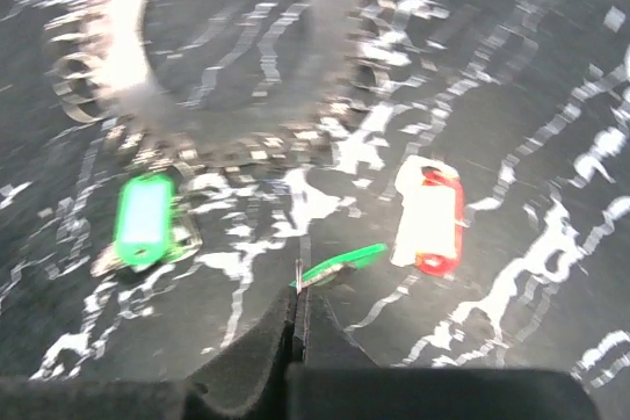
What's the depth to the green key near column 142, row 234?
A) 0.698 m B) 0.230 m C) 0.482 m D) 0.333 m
B)
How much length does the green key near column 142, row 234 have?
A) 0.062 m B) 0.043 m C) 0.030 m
B)
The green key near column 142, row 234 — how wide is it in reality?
0.024 m
